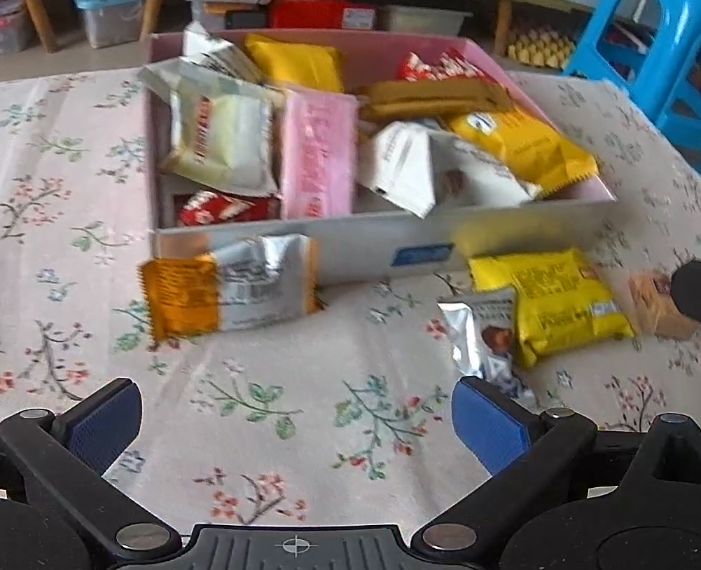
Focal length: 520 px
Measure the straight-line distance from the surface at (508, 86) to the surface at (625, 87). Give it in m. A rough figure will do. 0.83 metres
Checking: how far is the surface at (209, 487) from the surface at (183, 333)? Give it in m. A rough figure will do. 0.07 metres
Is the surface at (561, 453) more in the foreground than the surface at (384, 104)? Yep
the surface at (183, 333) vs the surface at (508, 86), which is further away The surface at (508, 86)
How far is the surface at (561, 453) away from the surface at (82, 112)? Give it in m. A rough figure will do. 0.35 metres
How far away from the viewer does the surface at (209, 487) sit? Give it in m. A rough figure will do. 0.18 metres
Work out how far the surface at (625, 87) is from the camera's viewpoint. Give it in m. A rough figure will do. 0.96 metres
